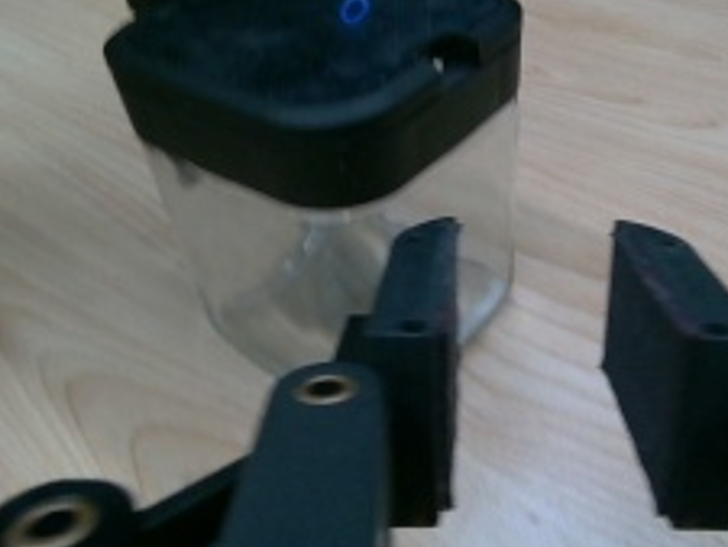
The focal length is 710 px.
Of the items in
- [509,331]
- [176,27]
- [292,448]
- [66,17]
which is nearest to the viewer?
[292,448]

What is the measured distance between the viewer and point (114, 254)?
24.5 cm

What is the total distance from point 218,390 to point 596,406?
99 millimetres

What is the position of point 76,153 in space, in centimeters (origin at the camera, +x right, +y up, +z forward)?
(-11.2, 4.8, 29.7)

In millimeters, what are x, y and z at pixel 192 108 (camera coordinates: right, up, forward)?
(-32, 31, 139)

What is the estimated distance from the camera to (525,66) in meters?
0.31

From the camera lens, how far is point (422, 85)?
132 mm

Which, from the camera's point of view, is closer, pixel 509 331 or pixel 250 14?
pixel 250 14

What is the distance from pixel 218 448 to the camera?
0.18 meters

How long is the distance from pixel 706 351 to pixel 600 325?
0.426ft

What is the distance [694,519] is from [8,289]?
0.22 meters

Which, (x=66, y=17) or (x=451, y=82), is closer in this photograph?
(x=451, y=82)

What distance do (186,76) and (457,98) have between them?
0.05 metres

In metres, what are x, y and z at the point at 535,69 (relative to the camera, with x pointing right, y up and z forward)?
(0.078, 0.093, 0.311)

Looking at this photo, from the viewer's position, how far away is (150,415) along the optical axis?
0.19 meters

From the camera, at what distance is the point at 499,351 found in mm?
191

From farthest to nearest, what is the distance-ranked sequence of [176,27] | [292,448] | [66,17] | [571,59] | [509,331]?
[66,17]
[571,59]
[509,331]
[176,27]
[292,448]

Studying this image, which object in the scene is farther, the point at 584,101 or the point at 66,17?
the point at 66,17

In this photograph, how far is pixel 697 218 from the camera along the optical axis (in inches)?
8.69

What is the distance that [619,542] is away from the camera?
0.15m

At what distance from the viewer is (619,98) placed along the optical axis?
0.930 ft

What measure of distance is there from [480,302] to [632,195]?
0.273 feet

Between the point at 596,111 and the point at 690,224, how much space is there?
0.08 metres
